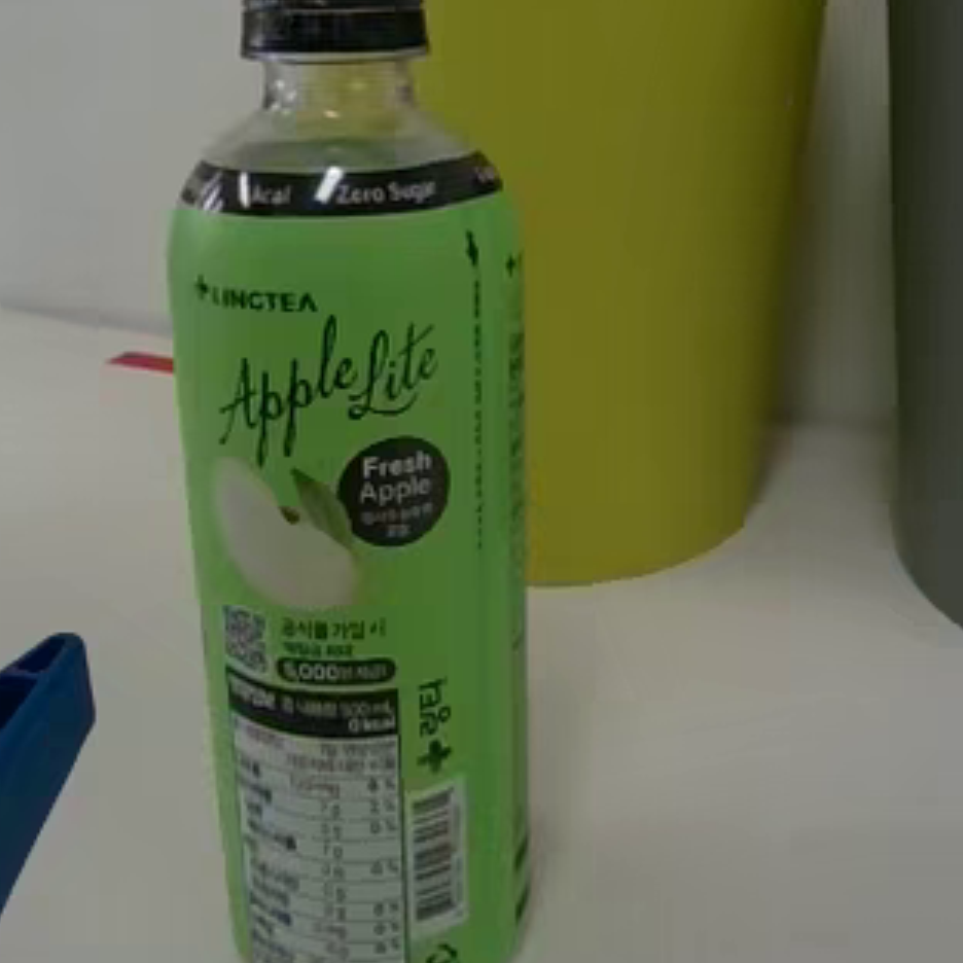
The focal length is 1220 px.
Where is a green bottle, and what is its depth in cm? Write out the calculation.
Location: (362, 486)
Opposite edges: (188, 474), (519, 469)
Apparent span = √((519 - 188)² + (474 - 469)²) = 331 px
True span ≈ 5.8 cm
Distance = focal length × true span / apparent span = 1220 × 5.8 / 331 = 21.4 cm
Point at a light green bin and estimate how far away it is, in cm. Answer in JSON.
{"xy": [625, 180], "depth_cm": 35.0}
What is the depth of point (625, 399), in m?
0.380
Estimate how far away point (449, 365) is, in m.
0.200
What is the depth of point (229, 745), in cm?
22.3
